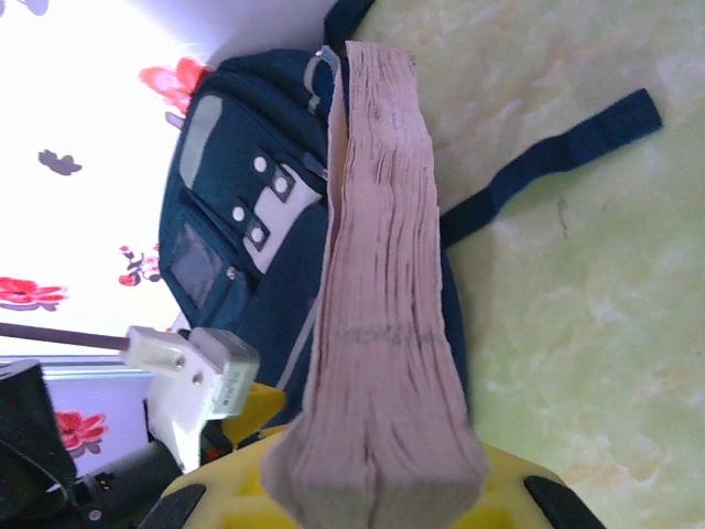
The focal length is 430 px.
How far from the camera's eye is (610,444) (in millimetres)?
209

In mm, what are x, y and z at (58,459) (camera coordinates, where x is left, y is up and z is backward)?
(145, -95, -207)

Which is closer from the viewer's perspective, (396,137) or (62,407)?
(396,137)

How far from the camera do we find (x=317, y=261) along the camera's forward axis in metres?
0.325

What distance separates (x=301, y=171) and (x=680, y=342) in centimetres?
29.0

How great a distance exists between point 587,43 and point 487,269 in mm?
142

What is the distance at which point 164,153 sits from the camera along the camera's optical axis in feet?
1.670

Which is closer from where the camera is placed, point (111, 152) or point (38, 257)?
point (111, 152)

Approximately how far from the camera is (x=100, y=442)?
76.1 cm

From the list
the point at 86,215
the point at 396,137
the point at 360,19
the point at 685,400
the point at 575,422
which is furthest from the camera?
the point at 86,215

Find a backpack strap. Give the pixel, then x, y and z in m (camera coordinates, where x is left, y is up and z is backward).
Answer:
(573,154), at (-0.122, 0.062, -0.238)

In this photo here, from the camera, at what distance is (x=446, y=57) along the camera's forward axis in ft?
1.073

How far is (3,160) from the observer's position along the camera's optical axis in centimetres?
45.9

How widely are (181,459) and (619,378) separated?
240 mm

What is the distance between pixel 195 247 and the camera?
1.616 ft

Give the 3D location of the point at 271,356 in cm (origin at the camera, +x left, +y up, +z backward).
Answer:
(7.1, -7.7, -36.2)

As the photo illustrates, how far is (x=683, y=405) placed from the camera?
0.189 m

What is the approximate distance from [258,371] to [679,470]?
0.972 ft
